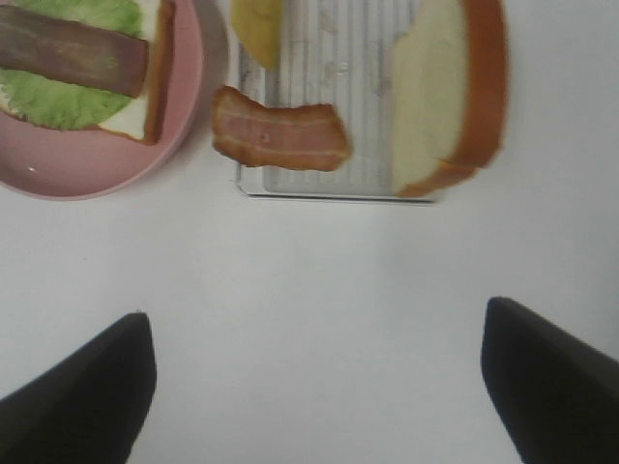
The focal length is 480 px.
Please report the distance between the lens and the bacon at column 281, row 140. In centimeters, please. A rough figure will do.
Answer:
~35 cm
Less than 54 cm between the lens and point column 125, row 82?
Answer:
yes
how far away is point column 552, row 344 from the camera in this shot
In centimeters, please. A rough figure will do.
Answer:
~9 cm
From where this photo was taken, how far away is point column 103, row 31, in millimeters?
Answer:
~347 mm
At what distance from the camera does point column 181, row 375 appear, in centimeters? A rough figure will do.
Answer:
~36 cm
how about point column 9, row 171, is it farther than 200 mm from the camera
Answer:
yes
